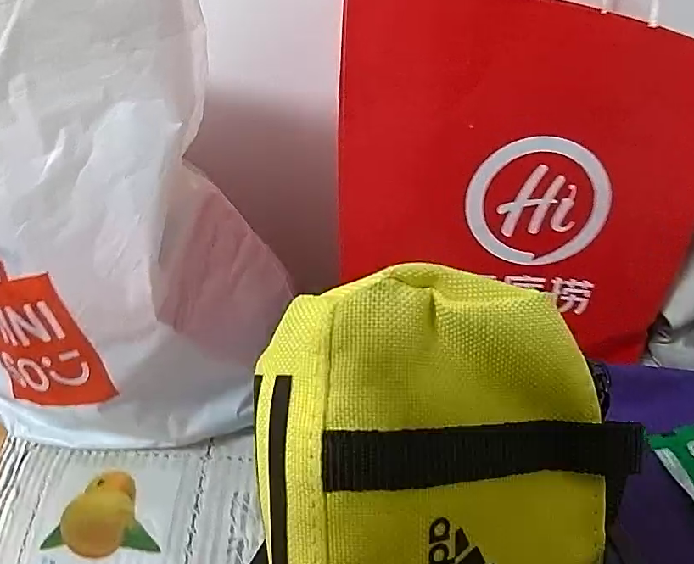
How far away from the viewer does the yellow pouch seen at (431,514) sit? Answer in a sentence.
The yellow pouch seen at (431,514) appears at a camera distance of 8.3 centimeters.

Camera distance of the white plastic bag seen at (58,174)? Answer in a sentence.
The estimated depth of the white plastic bag seen at (58,174) from the camera is 19.3 centimeters.

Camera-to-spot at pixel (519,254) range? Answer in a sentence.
In this image, the depth of the spot at pixel (519,254) is roughly 30.3 centimeters.

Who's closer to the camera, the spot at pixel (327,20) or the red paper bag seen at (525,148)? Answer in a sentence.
In the comparison between the spot at pixel (327,20) and the red paper bag seen at (525,148), the closer to the camera is the red paper bag seen at (525,148).

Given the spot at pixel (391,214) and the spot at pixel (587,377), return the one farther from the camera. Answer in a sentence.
Of the spot at pixel (391,214) and the spot at pixel (587,377), the one sitting further away is the spot at pixel (391,214).

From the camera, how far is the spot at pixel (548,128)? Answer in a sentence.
From the viewpoint of this photo, the spot at pixel (548,128) is 25.7 centimeters away.

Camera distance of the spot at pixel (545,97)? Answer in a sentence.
Looking through the camera, the spot at pixel (545,97) is about 24.7 centimeters away.

